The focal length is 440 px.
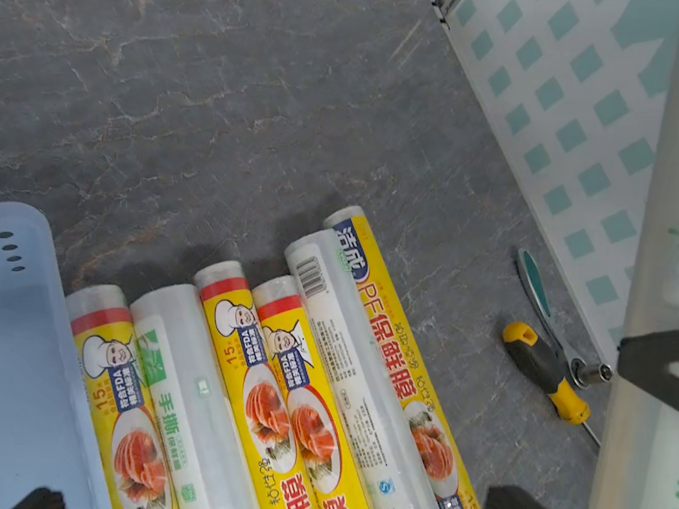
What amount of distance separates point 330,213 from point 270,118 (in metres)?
0.108

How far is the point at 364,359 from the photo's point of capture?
1.090 feet

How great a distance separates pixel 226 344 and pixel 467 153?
0.397 meters

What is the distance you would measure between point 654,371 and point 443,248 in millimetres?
294

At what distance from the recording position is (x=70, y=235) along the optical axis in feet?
0.976

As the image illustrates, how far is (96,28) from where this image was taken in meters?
0.371

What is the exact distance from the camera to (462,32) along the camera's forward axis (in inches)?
27.91

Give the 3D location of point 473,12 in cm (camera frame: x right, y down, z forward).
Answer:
(19.0, -33.6, 70.3)

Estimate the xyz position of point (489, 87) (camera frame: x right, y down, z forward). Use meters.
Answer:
(0.213, -0.229, 0.698)

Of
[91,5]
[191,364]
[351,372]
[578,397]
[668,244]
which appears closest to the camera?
[668,244]

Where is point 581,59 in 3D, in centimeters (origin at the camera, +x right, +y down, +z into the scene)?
(28.7, -22.2, 59.7)

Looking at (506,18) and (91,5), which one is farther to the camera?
(506,18)

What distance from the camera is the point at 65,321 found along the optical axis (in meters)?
0.208

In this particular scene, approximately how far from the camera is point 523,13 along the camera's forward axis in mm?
647

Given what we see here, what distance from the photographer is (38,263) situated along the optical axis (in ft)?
0.803

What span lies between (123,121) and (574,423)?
0.502m

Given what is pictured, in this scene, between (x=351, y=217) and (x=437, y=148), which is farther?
(x=437, y=148)

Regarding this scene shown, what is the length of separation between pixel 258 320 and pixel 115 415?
0.378 feet

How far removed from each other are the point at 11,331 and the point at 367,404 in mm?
250

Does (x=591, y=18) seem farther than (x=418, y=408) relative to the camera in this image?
Yes

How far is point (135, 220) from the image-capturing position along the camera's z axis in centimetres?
32.7

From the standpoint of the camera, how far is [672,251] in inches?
7.92

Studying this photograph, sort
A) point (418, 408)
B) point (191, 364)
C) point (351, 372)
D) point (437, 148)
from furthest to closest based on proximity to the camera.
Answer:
point (437, 148) → point (418, 408) → point (351, 372) → point (191, 364)
